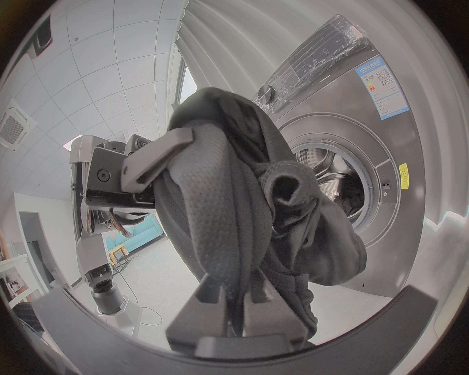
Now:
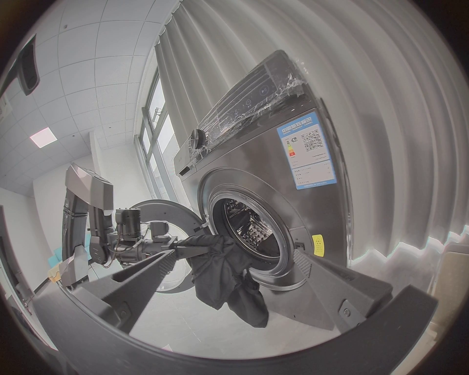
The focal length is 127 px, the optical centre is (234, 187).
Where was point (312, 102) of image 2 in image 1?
[375, 50]
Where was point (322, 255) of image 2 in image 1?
[407, 187]
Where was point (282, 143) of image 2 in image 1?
[362, 80]
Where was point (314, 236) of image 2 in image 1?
[400, 167]
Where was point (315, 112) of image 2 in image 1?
[380, 57]
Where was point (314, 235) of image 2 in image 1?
[400, 165]
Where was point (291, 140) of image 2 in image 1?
[369, 77]
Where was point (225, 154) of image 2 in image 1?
[304, 101]
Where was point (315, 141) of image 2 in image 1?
[387, 77]
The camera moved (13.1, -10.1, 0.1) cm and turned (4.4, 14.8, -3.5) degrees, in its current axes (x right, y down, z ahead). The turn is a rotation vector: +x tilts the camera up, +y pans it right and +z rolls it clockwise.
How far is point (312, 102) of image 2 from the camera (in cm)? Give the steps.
In image 1: (375, 50)
Lens distortion: too large to triangulate
Estimated depth ~ 14.3 cm
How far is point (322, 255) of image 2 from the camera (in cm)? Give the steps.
In image 1: (407, 187)
Lens distortion: too large to triangulate
Estimated depth ~ 20.3 cm
